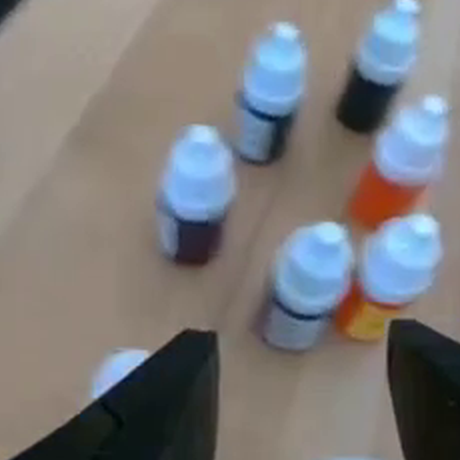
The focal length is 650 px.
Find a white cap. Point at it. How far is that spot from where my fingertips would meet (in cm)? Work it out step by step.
Where the fingertips would meet: pixel (306, 343), depth ≈ 10.9 cm
White cap: pixel (197, 181), depth ≈ 16.0 cm
Forward = object depth − fingertip depth = 16.0 − 10.9 = 5.1 cm
Right of the fingertips ≈ -2.2 cm
Down from the fingertips ≈ -3.1 cm
Distance = √(forward² + right² + down²) = √(5.1² + (-2.2)² + (-3.1)²) = 6.4 cm
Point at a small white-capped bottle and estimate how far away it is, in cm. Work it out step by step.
Position in the image: (389, 43)
Opposite edges: (357, 54), (409, 75)
Span in the image = √((409 − 357)² + (75 − 54)²) = 56 px
Physical span ≈ 1.8 cm
Distance from the camera = focal length × physical span ÷ span in the image = 650 × 1.8 ÷ 56 = 20.9 cm
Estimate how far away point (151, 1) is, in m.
0.246
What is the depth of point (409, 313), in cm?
19.0
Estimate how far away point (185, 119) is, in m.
0.218
